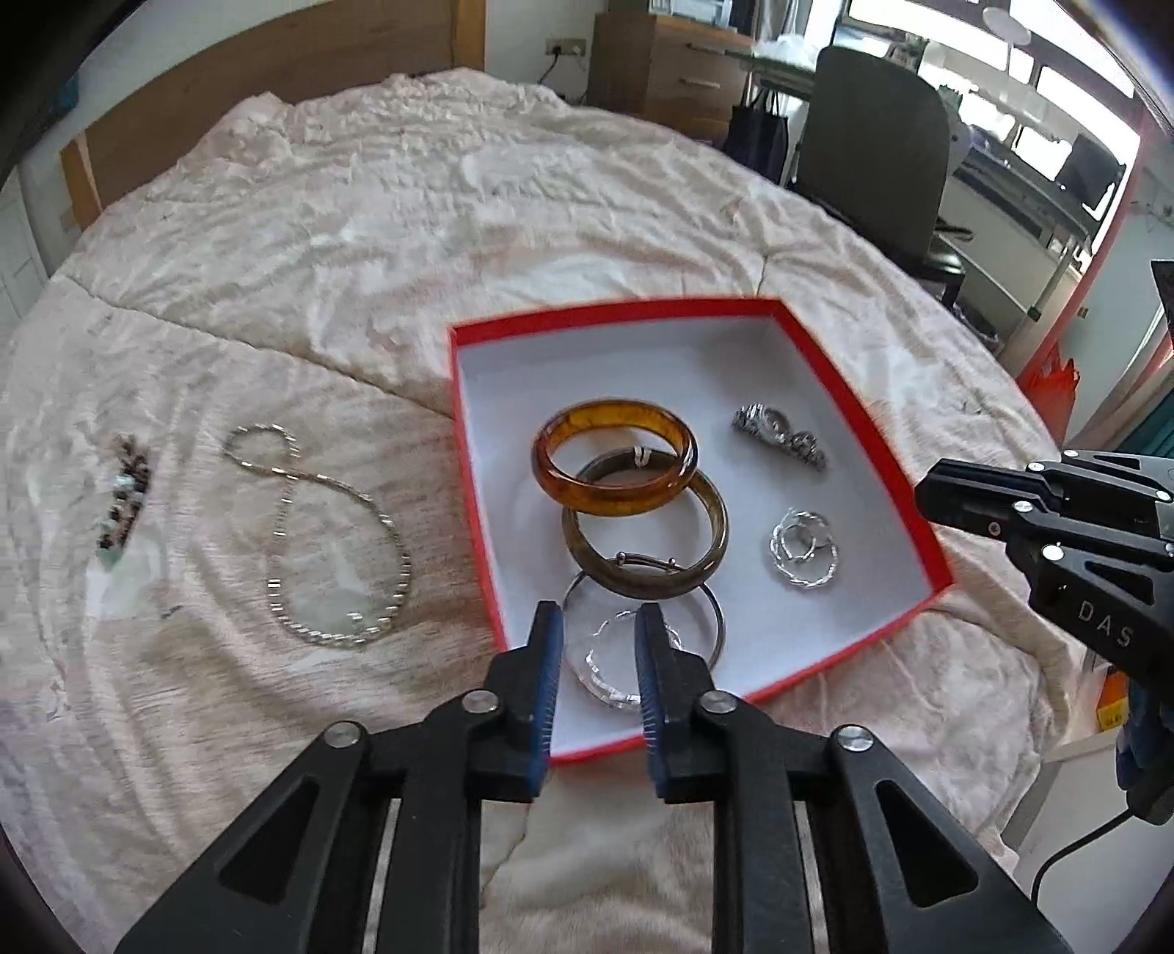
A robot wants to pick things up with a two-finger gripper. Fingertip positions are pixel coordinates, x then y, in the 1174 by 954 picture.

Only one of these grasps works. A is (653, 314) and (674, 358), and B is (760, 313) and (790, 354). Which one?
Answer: A

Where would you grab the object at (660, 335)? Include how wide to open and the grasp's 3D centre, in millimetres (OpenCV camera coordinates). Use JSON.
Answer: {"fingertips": [[784, 627], [820, 713]], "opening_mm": 42, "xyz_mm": [88, 73, 170]}

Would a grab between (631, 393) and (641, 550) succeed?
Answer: Yes

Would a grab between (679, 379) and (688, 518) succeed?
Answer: No

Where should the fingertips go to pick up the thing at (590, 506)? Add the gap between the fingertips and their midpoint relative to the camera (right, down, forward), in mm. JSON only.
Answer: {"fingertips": [[610, 547], [627, 394]], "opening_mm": 89, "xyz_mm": [11, -18, 212]}

